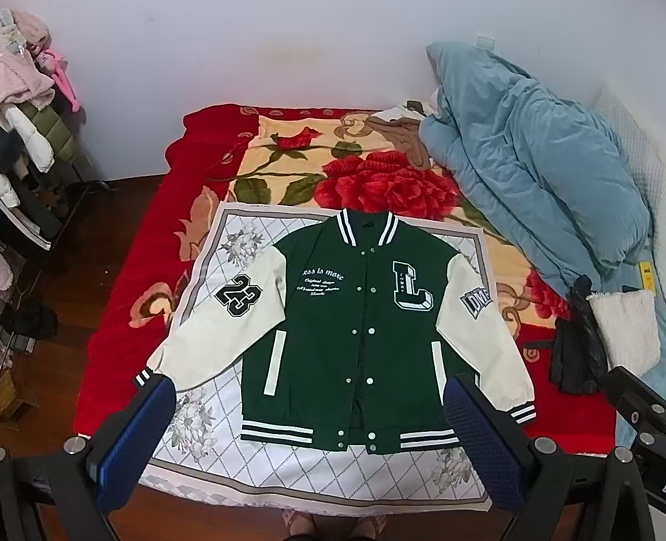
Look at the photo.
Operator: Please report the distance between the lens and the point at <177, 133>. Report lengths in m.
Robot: Its depth is about 1.439 meters.
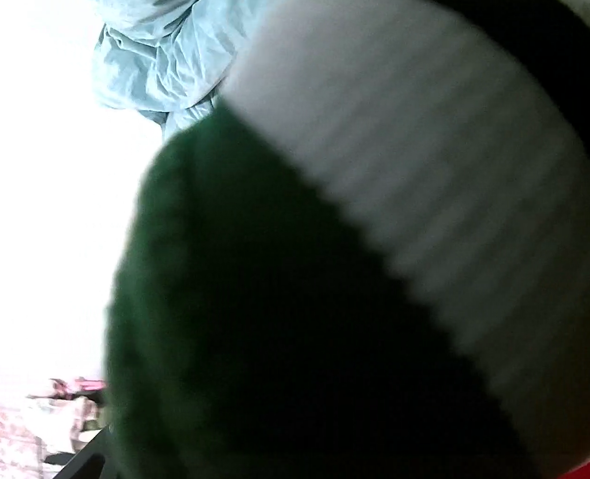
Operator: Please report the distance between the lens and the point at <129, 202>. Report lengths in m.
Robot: Its depth is about 1.051 meters.
